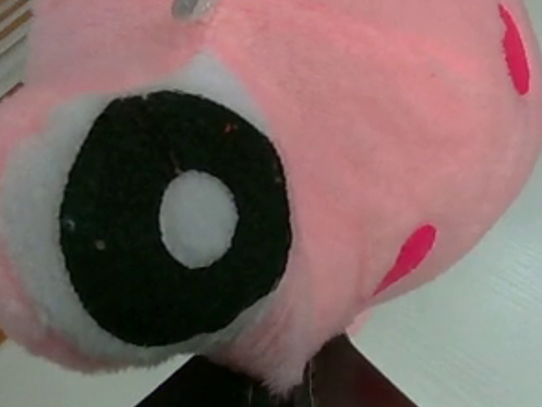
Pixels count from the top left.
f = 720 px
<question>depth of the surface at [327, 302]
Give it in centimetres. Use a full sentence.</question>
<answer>The z-distance from the camera to the surface at [327, 302] is 9.3 cm.</answer>
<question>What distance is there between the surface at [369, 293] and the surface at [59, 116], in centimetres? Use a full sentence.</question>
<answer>The distance of the surface at [369, 293] from the surface at [59, 116] is about 4.9 cm.</answer>
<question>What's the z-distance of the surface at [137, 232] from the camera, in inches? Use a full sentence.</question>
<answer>From where the picture was taken, the surface at [137, 232] is about 3.0 in away.</answer>
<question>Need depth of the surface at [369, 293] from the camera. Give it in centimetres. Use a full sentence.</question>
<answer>The distance from the camera to the surface at [369, 293] is 10.2 cm.</answer>
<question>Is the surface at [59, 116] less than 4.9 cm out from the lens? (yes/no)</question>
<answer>no</answer>
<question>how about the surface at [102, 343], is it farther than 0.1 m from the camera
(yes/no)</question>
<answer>no</answer>
